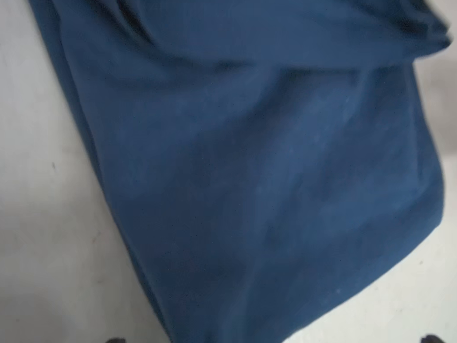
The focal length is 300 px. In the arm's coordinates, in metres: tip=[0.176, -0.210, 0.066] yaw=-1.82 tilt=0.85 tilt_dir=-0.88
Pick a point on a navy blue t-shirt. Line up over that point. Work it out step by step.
Navy blue t-shirt: pixel (244, 147)
Where the gripper would land: (203, 311)
Offset right in the picture ≈ 0.016 m
Offset up in the picture ≈ 0.066 m
Picture right, in the arm's axes = (cos(yaw), sin(yaw)) = (cos(-1.82), sin(-1.82)) = (-0.247, -0.969)
Picture up, in the arm's axes = (-sin(yaw), cos(yaw)) = (0.969, -0.247)
Move = offset right * picture right + offset up * picture up = 0.016 * (-0.247, -0.969) + 0.066 * (0.969, -0.247) = (0.060, -0.032) m
Goal = tip + move = (0.176, -0.210) + (0.060, -0.032) = (0.236, -0.242) m
Length of the move = sqrt(0.060^2 + (-0.032)^2) = 0.068 m
Lined up already (within 0.02 m)? 0.068 >= 0.02, so no
